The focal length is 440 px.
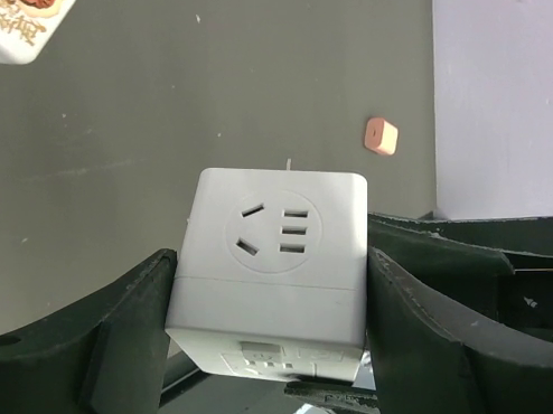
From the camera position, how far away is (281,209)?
0.139 m

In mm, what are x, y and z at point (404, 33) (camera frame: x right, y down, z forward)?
(200, -272, 683)

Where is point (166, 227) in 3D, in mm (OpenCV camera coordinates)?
(-98, 18, 388)

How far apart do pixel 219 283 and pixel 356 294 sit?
0.040m

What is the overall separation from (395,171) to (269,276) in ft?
1.987

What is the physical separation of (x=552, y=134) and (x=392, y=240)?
2.249ft

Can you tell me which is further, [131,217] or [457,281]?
[131,217]

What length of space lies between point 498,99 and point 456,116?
77mm

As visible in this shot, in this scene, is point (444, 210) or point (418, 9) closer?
point (418, 9)

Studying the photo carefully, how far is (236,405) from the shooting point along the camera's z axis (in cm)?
46.4

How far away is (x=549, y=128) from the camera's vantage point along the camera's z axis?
28.30 inches

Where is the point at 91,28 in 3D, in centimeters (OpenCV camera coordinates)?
(-14.0, -13.5, 32.3)

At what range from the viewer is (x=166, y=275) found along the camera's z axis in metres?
0.129

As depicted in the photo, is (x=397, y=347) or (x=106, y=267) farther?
(x=106, y=267)

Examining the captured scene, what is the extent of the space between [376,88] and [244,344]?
56.9cm

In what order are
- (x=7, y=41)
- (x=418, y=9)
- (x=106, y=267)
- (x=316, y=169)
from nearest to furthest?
1. (x=7, y=41)
2. (x=106, y=267)
3. (x=316, y=169)
4. (x=418, y=9)

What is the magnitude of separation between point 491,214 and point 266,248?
0.791 m

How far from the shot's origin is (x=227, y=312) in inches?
4.89

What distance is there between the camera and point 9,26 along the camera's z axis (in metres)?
0.206

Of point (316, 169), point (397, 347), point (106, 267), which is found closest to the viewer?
point (397, 347)

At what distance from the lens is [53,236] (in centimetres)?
31.5

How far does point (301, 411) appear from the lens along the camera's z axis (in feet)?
1.802

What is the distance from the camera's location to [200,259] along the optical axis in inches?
5.23
